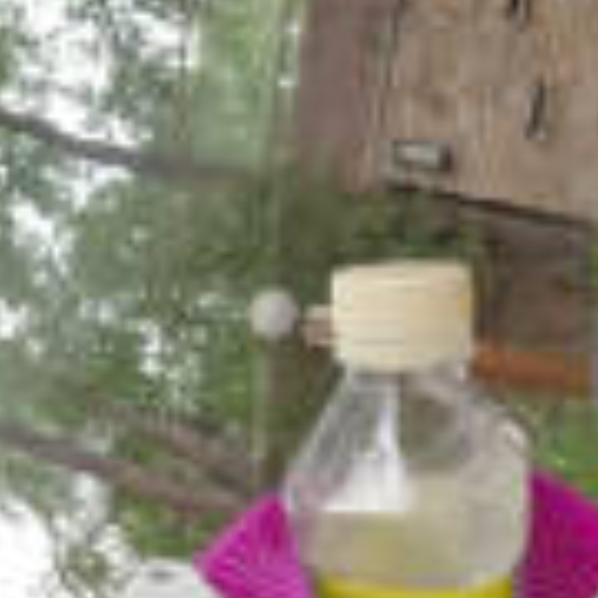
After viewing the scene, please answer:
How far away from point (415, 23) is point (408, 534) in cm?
336.3

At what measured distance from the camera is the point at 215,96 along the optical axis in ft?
11.365

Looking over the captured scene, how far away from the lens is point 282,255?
296.3cm

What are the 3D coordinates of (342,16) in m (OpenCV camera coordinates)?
(0.206, -1.657, 3.141)

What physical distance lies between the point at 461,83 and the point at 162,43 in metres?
1.798

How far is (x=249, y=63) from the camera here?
3.345 metres

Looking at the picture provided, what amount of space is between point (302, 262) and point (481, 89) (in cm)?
137.8

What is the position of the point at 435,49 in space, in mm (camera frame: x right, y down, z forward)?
(732, -1401, 2992)

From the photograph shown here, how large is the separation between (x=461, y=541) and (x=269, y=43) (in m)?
3.547

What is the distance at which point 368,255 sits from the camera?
2825mm

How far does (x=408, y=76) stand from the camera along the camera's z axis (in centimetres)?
308.9

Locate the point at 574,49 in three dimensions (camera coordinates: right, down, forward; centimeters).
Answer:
(145.9, -134.8, 267.9)

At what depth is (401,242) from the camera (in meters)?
2.802

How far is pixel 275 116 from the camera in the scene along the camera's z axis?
11.181 ft

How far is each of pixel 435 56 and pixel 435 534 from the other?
3306mm

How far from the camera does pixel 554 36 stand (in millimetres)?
2701

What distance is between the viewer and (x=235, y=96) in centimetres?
344.0
